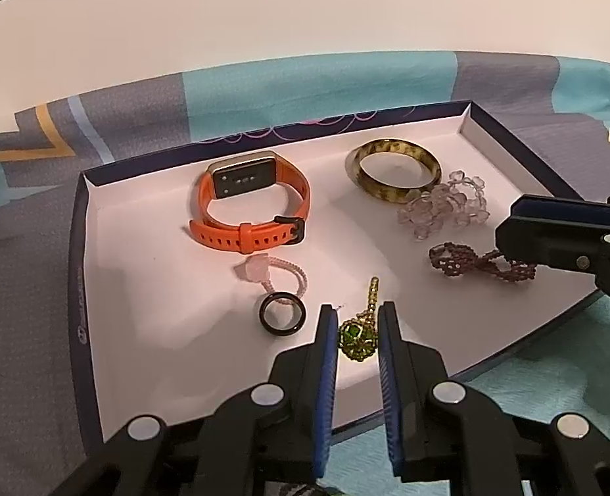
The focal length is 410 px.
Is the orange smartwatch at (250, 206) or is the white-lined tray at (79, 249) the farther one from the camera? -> The orange smartwatch is further away.
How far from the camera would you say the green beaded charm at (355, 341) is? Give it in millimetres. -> Depth: 129 millimetres.
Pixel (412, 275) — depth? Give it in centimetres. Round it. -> Looks like 22 centimetres.
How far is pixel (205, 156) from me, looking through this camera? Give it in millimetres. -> It's roughly 248 millimetres from the lens.
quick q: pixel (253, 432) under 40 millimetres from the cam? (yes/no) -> No.
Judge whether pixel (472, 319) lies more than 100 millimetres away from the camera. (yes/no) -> Yes.
